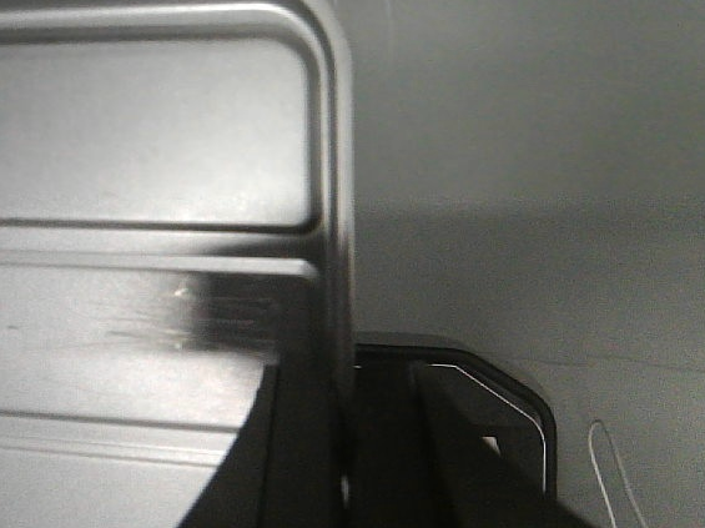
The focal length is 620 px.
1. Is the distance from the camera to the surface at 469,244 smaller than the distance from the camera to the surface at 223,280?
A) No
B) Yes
A) No
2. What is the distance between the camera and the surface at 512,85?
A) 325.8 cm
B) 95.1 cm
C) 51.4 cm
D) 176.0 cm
B) 95.1 cm
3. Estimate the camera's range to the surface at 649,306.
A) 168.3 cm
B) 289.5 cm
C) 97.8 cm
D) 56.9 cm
C) 97.8 cm
